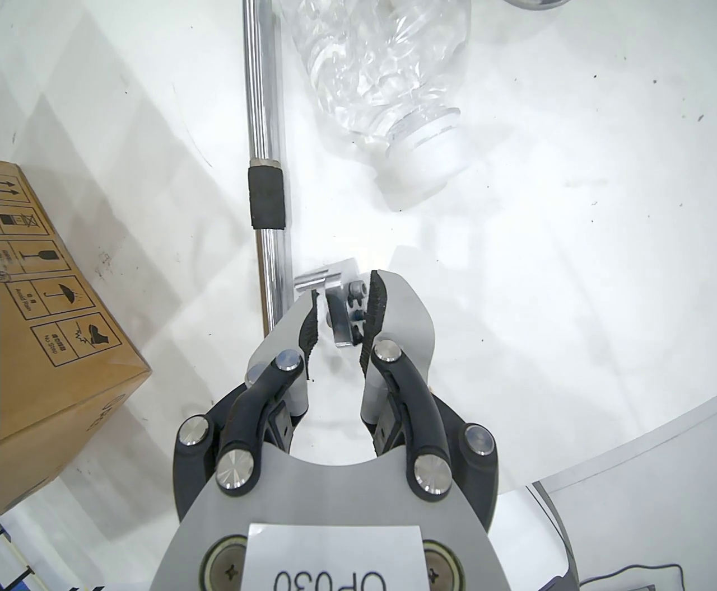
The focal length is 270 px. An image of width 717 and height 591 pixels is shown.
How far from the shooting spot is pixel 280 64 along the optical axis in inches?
26.03

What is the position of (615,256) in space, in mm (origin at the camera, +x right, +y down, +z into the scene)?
(649, -73, 581)

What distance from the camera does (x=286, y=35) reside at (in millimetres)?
648

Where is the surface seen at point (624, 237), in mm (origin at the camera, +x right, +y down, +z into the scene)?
(672, -120, 576)

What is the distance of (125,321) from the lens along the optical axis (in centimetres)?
79.7

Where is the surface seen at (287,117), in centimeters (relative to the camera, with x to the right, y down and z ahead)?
(-14.6, -43.7, 67.7)

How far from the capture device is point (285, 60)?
2.160 ft

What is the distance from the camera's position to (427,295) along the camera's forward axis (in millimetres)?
662

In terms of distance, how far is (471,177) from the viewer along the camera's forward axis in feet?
2.006

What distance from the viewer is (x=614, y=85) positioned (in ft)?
1.716

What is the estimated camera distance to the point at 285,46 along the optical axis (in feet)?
2.144

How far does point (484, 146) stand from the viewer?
1.969ft
